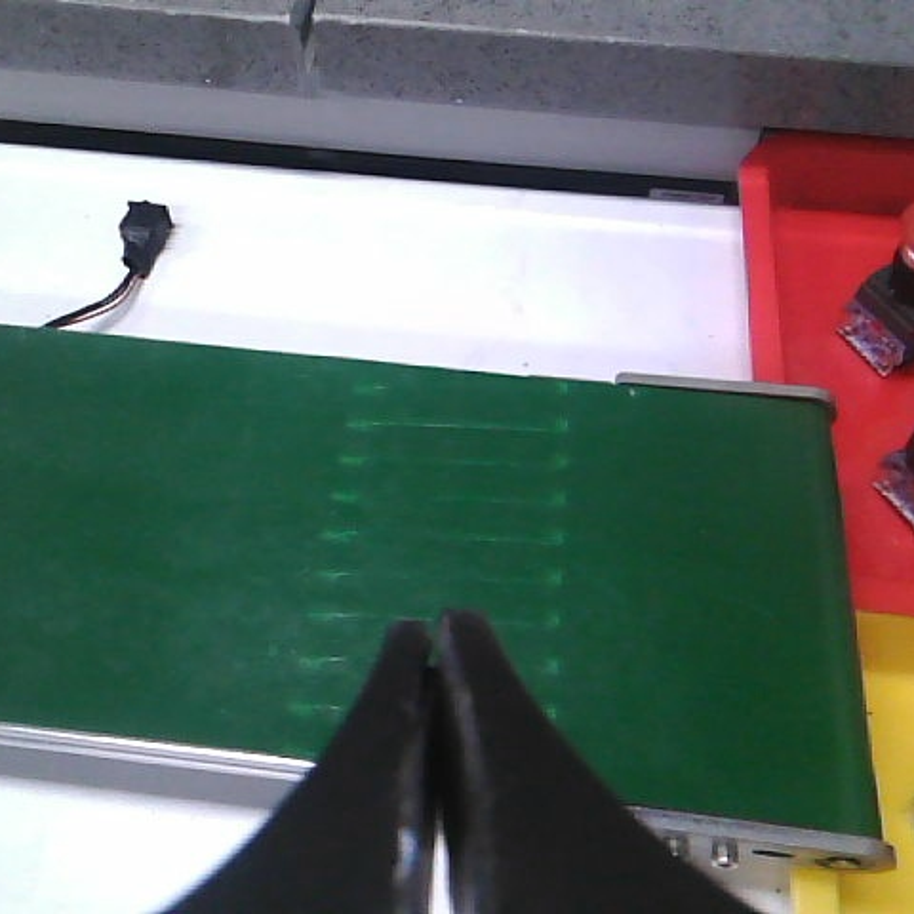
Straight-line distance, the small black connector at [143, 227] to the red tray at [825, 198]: 13 inches.
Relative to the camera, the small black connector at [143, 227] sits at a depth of 19 inches.
